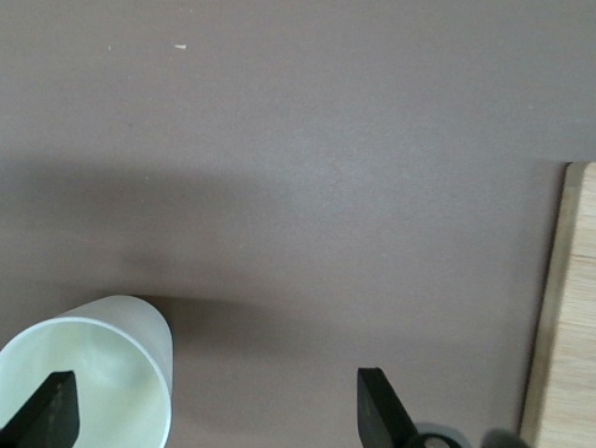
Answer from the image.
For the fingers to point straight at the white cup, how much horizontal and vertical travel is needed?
left: 4.9 centimeters and down: 5.4 centimeters

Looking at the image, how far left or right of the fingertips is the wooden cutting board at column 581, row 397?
right: 19.7 centimeters

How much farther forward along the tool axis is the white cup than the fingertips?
6.3 centimeters

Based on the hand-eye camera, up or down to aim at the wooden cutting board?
down

